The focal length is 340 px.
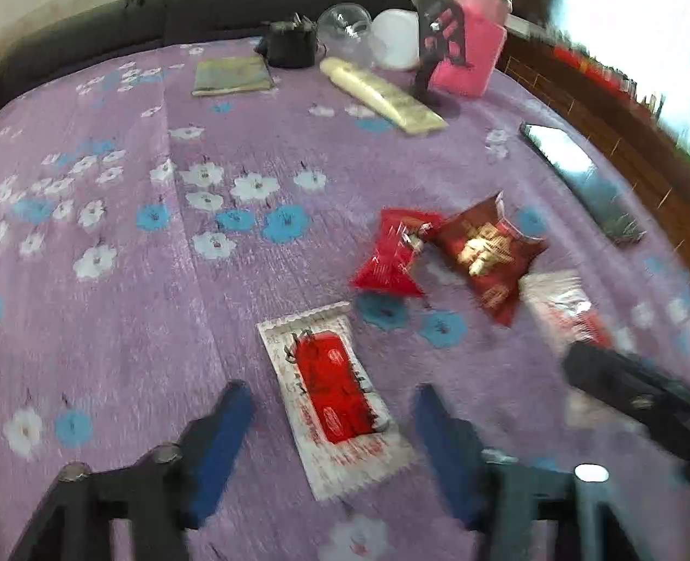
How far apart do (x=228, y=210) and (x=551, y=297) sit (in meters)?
0.17

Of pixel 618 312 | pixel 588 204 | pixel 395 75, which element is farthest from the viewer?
pixel 395 75

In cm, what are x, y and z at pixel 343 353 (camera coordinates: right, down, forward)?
(0.0, 2.8, 12.8)

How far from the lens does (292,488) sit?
0.331ft

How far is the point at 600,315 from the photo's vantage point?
6.73 inches

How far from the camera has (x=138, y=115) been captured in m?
0.24

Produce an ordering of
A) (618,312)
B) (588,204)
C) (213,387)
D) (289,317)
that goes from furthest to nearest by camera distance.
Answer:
(588,204), (618,312), (289,317), (213,387)

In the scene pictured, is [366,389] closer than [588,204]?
Yes

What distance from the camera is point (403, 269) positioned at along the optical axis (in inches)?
5.87

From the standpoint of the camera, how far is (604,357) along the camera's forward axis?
0.308 feet

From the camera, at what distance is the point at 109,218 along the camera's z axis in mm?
159

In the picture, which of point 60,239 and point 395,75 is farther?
point 395,75

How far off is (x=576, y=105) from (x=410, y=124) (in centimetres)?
88.5

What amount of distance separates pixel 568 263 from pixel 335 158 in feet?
0.58

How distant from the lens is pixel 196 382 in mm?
118

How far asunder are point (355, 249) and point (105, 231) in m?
0.14

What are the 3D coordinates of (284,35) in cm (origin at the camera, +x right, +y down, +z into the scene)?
(-6.6, -28.2, 30.4)

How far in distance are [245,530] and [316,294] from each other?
104mm

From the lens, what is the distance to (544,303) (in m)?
0.12

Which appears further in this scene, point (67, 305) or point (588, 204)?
point (588, 204)

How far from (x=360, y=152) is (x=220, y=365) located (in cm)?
17.5

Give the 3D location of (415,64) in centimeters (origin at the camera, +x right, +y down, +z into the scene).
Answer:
(9.2, -27.7, 35.8)

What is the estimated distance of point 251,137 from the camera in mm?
224
